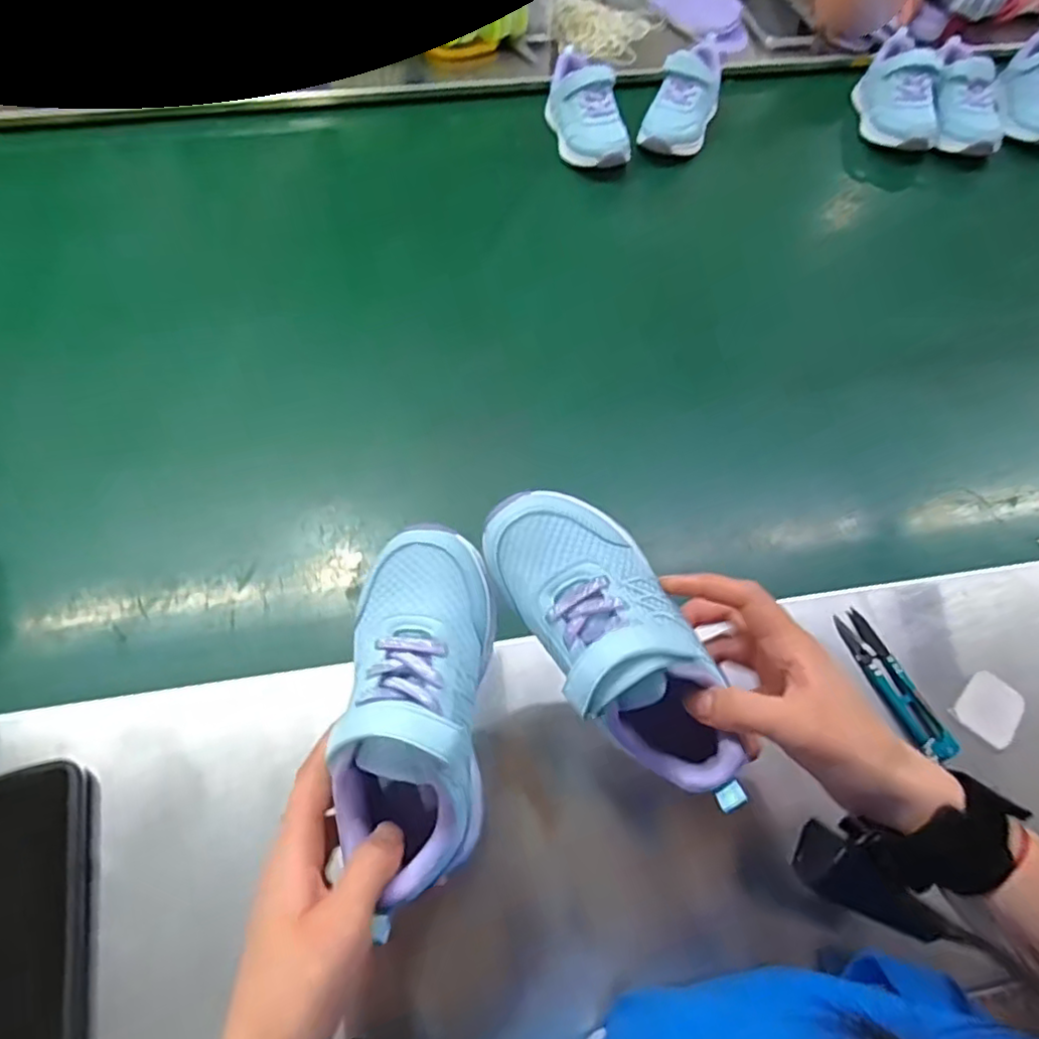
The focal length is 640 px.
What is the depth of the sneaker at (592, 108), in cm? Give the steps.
Opposite edges: (569, 45), (597, 169)
Real size across the line of sight ≈ 15.9 cm
Apparent size = √((597 − 569)² + (169 − 45)²) = 127 px
Depth = focal length × real size ÷ apparent size = 640 × 15.9 ÷ 127 = 80.1 cm
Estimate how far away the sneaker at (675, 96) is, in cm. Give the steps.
Opposite edges: (711, 34), (665, 156)
Real size across the line of sight ≈ 16.6 cm
Apparent size = √((711 − 665)² + (156 − 34)²) = 130 px
Depth = focal length × real size ÷ apparent size = 640 × 16.6 ÷ 130 = 81.7 cm
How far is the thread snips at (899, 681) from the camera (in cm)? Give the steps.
Opposite edges: (836, 616), (945, 763)
Real size across the line of sight ≈ 12.6 cm
Apparent size = √((945 − 836)² + (763 − 616)²) = 183 px
Depth = focal length × real size ÷ apparent size = 640 × 12.6 ÷ 183 = 44.1 cm
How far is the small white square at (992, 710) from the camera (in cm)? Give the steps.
Opposite edges: (963, 689), (1017, 729)
Real size across the line of sight ≈ 4.6 cm
Apparent size = √((1017 − 963)² + (729 − 689)²) = 67 px
Depth = focal length × real size ÷ apparent size = 640 × 4.6 ÷ 67 = 43.9 cm
